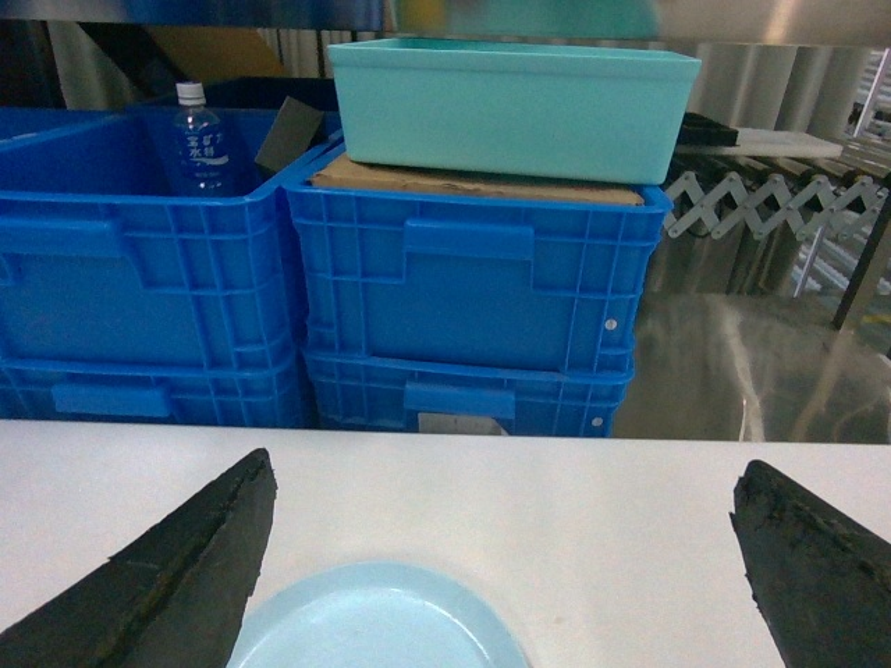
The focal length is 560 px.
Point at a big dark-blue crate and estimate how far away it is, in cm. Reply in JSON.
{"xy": [487, 281], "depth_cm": 47.4}
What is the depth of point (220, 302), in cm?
45.1
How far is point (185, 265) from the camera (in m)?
0.436
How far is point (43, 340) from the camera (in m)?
0.482
